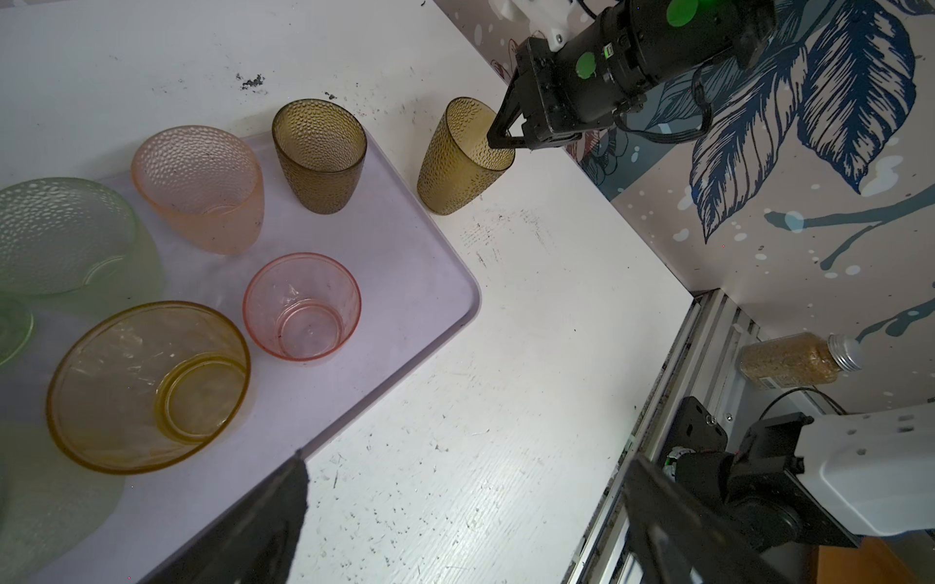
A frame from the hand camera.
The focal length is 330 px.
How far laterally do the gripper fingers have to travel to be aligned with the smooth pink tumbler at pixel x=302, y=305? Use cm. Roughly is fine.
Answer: Left 14 centimetres.
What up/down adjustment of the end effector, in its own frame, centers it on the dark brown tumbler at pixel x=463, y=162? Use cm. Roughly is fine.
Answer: Up 5 centimetres.
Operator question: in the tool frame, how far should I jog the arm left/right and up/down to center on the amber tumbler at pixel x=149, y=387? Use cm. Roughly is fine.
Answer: Left 22 centimetres; down 7 centimetres.
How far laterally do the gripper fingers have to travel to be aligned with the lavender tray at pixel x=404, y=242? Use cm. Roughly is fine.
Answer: Left 6 centimetres.
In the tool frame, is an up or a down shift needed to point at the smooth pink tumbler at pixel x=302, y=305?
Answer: Down.
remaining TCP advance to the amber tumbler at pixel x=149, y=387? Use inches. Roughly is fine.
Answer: Roughly 5 inches.
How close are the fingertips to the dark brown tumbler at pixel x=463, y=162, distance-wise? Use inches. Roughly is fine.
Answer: Roughly 10 inches.
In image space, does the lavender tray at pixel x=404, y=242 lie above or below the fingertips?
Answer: Above.
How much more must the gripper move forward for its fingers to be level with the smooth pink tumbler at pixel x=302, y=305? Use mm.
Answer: Roughly 197 millimetres.
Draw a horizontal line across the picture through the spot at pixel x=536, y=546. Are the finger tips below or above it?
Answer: Above.
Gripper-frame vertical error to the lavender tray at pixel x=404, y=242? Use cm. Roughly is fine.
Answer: Down 4 centimetres.
